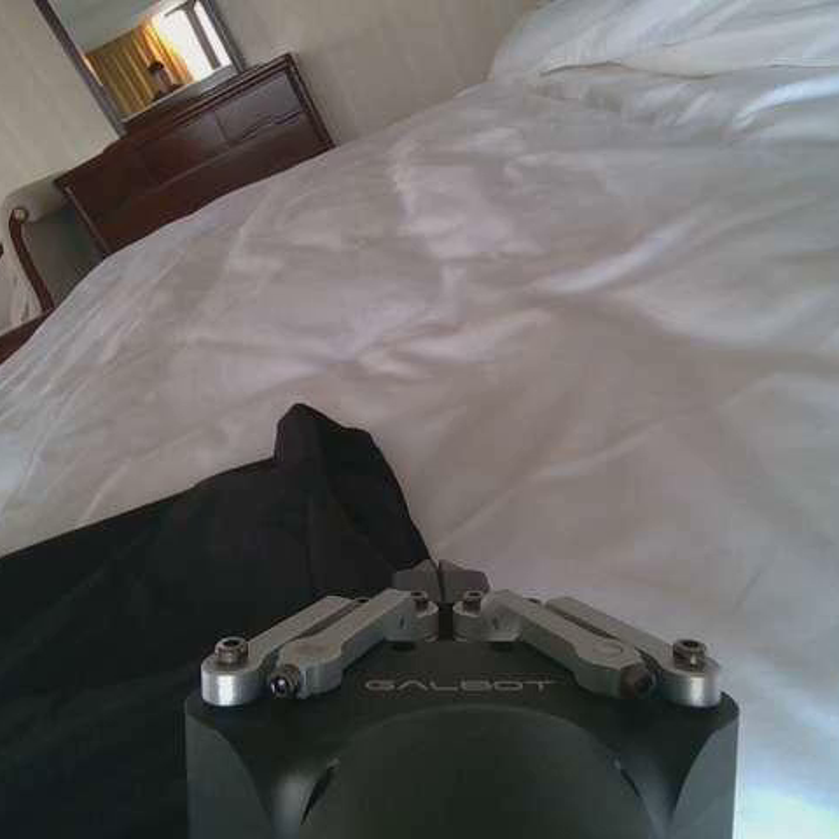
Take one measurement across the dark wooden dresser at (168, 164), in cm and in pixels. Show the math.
True size ≈ 114.6 cm
Edges: (75, 209), (310, 97)
Size in the image = √((310 - 75)² + (209 - 97)²) = 260 px
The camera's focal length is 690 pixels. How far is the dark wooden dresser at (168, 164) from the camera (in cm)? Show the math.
Distance from the camera = focal length · true size / size in the image = 690 · 114.6 / 260 = 304.1 cm
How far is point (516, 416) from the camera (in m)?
0.354
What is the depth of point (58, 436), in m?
0.630
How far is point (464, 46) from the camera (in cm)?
325.1
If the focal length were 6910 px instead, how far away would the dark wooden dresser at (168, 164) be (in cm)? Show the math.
Distance from the camera = focal length · true size / size in the image = 6910 · 114.6 / 260 = 3045.7 cm
